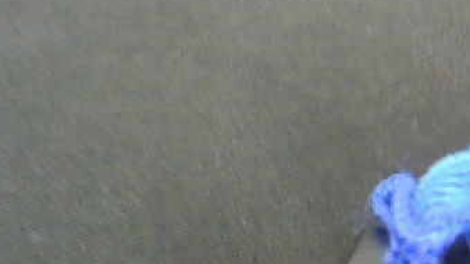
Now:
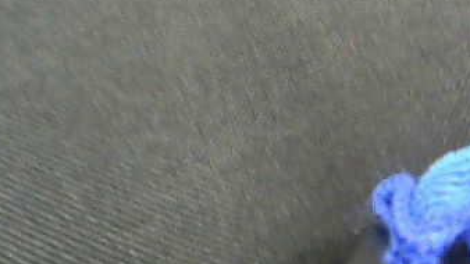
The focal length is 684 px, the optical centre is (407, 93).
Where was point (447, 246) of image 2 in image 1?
on the gripper
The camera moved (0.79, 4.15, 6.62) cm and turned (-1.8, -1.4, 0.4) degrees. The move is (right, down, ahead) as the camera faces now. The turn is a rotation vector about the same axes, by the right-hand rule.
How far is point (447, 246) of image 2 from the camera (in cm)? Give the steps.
Match in image 1: it moves with the camera, so can't triangulate
Depth by eye ≈ 10.6 cm
